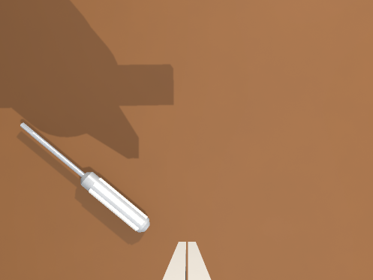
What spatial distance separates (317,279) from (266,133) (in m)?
0.118

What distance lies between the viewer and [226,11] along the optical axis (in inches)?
9.70

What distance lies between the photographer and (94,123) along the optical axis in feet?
0.798

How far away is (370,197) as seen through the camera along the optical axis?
0.253 m

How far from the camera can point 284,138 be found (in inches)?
9.82

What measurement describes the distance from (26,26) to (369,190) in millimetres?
287

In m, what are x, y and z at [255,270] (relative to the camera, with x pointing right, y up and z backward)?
(0.052, -0.099, -0.250)

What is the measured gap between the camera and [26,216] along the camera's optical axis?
242 millimetres

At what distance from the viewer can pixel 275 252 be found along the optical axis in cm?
25.0

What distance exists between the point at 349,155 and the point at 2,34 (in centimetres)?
27.4

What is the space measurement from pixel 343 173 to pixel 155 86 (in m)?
0.159

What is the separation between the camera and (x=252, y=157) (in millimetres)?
249

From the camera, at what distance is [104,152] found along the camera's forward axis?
24.4 centimetres

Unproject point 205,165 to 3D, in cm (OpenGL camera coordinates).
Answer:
(1.4, -1.9, -24.7)

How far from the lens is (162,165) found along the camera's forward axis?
24.6cm

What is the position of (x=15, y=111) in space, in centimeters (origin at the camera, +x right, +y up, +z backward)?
(-12.4, 2.1, -24.1)
